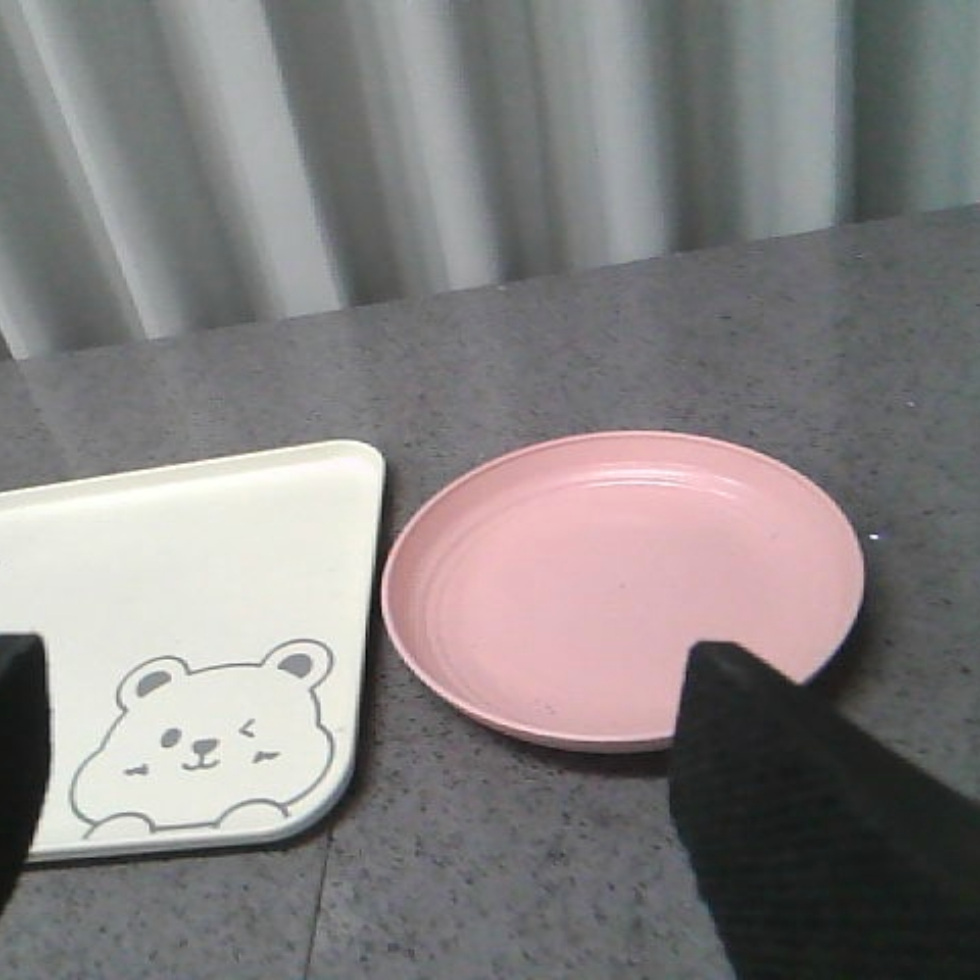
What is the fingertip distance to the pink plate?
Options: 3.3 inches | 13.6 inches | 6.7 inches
13.6 inches
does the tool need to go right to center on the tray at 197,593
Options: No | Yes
No
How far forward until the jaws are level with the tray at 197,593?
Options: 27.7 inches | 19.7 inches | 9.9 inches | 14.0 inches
14.0 inches
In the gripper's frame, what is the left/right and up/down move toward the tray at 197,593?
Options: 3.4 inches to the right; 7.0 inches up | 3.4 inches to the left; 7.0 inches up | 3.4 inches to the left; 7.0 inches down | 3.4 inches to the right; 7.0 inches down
3.4 inches to the left; 7.0 inches down
